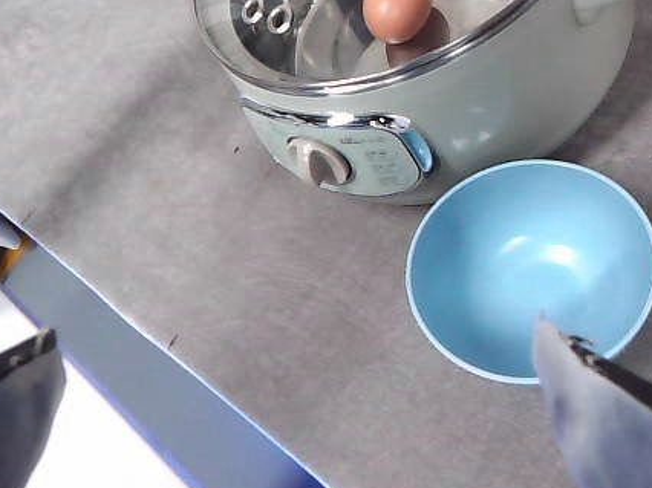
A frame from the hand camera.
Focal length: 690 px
Please estimate how far the plate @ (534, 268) lies ahead of the gripper tips along its pointing axis.
A) 415 millimetres B) 236 millimetres

B

can u tell if the plate is left or right of gripper
A) left B) right

B

